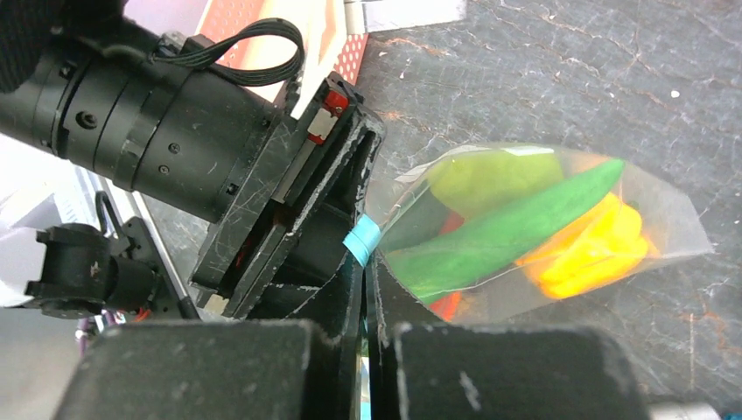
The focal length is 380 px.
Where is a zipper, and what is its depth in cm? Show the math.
Pixel: (361, 240)
Edges: (351, 231), (374, 248)
Apparent size = sqrt((374 - 351)^2 + (248 - 231)^2) = 29 px
True size: about 1.0 cm
Distance = focal length * true size / apparent size = 380 * 1.0 / 29 = 13.1 cm
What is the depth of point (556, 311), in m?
0.35
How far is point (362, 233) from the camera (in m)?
0.13
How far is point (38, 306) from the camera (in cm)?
35.3
